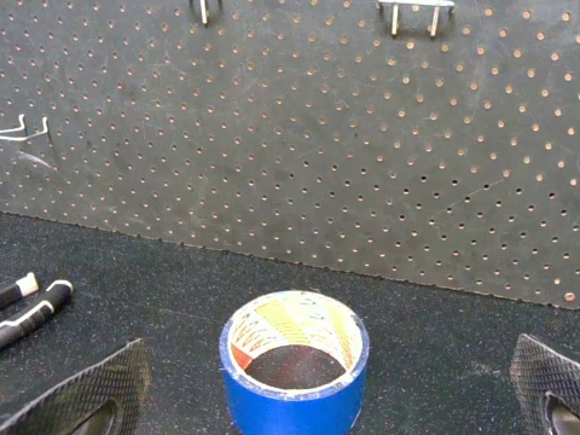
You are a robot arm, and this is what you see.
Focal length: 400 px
How far are the gripper fingertips from the pegboard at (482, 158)? No need to be exact.
26 cm
How far are the gripper fingertips from the tape roll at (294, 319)? No need to be exact.
19 cm
